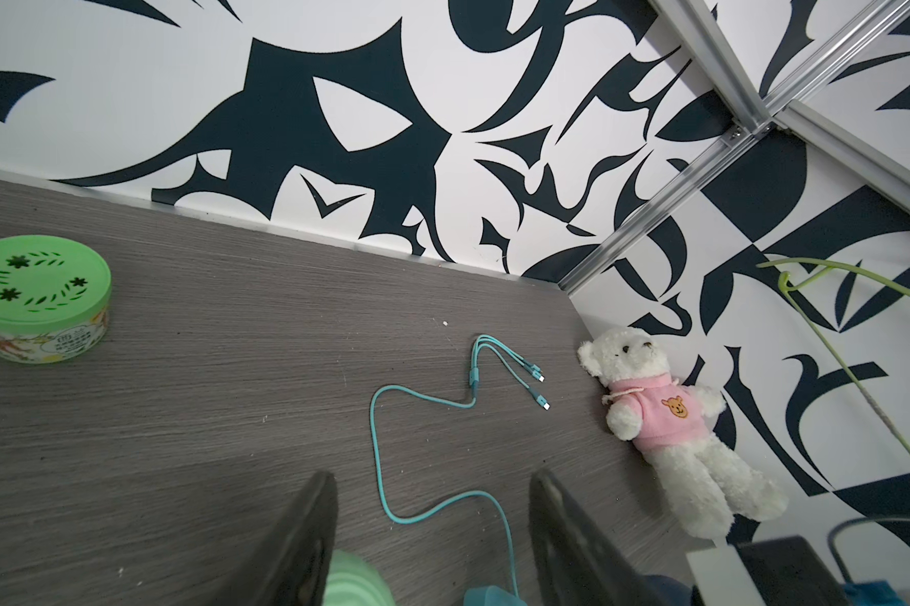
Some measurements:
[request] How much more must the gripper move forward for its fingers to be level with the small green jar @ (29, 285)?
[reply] 129 mm
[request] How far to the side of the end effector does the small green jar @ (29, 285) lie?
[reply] 244 mm left
